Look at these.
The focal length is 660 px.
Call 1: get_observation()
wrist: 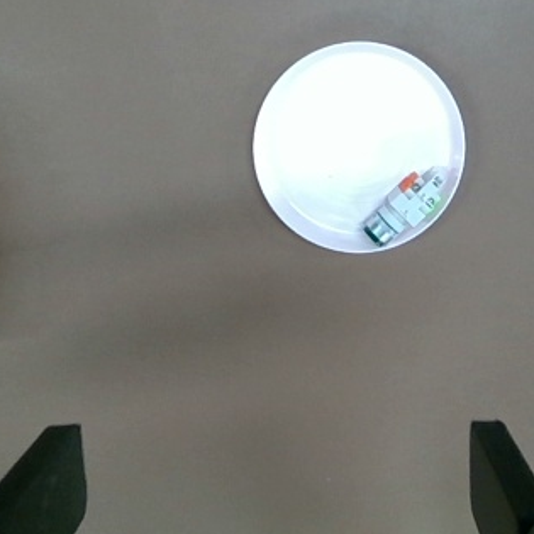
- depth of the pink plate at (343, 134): 58.6 cm
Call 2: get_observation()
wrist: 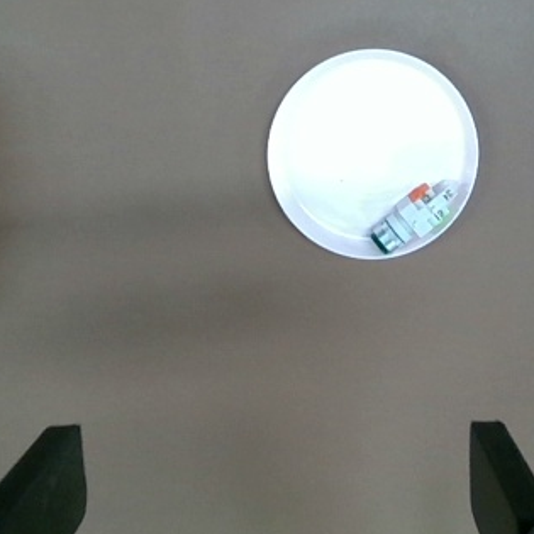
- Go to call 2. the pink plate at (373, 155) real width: 18.8 cm
